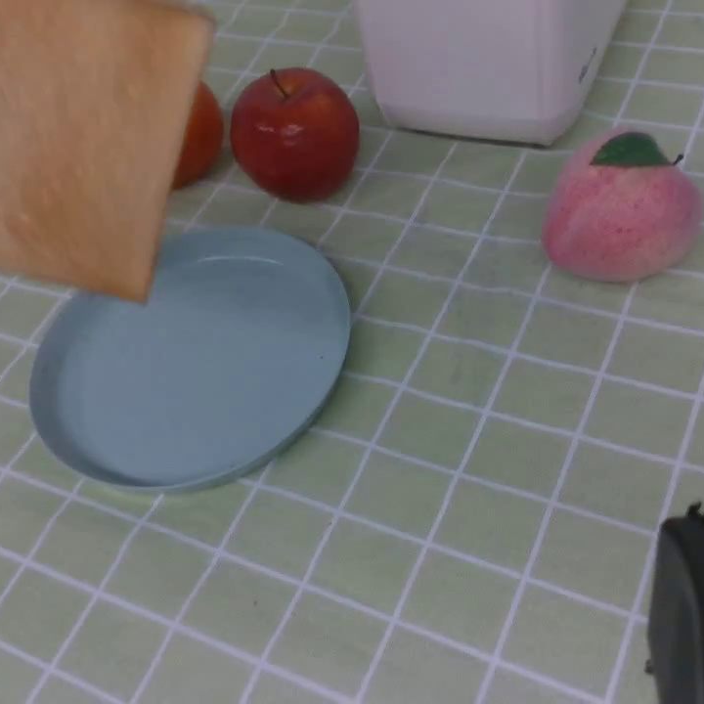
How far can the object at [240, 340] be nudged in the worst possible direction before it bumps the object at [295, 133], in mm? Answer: 23
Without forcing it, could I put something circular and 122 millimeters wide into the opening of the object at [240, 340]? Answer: Yes
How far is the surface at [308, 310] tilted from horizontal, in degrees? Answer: 7
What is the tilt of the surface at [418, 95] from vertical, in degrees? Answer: 2
